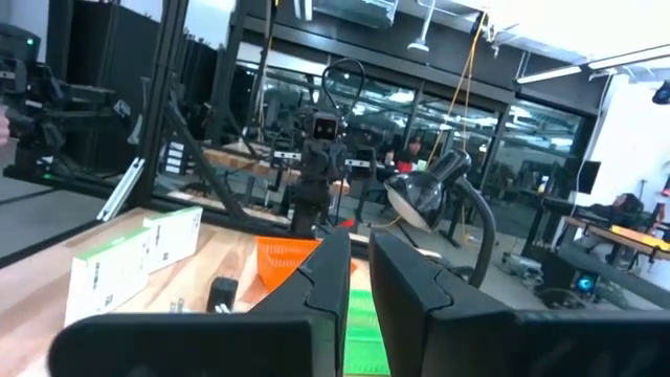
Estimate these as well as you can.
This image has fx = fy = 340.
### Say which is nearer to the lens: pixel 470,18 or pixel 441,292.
pixel 441,292

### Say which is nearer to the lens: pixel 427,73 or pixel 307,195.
pixel 307,195

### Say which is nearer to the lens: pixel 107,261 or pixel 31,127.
pixel 107,261

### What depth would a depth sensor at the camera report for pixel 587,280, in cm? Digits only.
290.9

